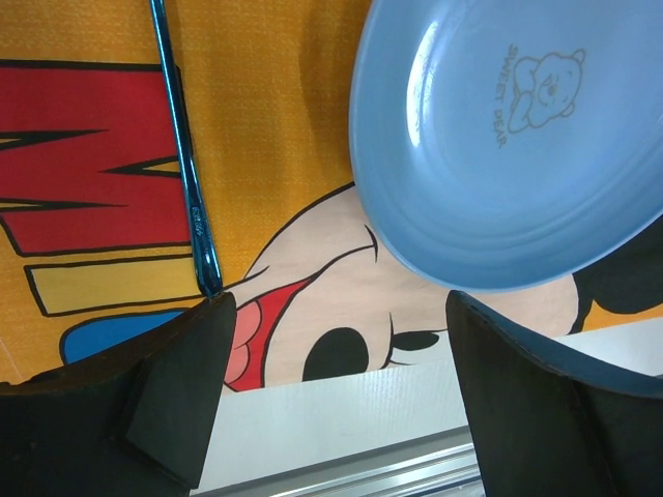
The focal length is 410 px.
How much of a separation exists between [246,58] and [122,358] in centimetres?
11.0

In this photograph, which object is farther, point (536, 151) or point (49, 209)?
point (536, 151)

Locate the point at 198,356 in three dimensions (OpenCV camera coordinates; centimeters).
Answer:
(-3.8, 3.0, 11.1)

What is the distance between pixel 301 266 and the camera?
20.2cm

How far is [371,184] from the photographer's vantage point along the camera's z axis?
163 millimetres

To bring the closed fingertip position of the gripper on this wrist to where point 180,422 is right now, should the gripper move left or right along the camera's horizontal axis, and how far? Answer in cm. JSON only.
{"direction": "left", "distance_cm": 4.0}

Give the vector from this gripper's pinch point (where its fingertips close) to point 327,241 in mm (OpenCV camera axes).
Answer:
(-5, -23, 49)

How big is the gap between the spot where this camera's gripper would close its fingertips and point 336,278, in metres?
0.06

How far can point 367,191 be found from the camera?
0.524ft

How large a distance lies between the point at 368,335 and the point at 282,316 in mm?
56

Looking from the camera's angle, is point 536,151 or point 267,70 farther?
point 536,151

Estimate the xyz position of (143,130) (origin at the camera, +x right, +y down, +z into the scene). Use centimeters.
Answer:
(-7.2, -4.4, 14.9)

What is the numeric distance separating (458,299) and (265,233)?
0.309ft

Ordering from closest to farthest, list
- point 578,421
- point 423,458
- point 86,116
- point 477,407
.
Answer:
point 578,421
point 477,407
point 86,116
point 423,458

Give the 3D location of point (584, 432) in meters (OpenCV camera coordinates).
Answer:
(0.039, 0.029, 0.063)

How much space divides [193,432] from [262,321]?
109 mm

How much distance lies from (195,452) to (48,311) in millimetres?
119

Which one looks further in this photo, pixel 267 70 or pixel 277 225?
pixel 277 225

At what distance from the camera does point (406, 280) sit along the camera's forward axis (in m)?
0.22

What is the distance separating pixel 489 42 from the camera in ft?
0.53

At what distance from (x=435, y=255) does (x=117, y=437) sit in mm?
159

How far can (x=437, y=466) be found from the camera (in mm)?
366

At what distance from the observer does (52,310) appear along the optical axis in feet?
0.59

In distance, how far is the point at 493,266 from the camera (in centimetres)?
21.7

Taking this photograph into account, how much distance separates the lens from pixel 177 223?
0.17 meters

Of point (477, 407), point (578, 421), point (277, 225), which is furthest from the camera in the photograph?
point (277, 225)

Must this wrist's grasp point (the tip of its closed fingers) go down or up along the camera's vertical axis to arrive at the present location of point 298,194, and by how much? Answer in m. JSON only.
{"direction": "up", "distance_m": 0.044}
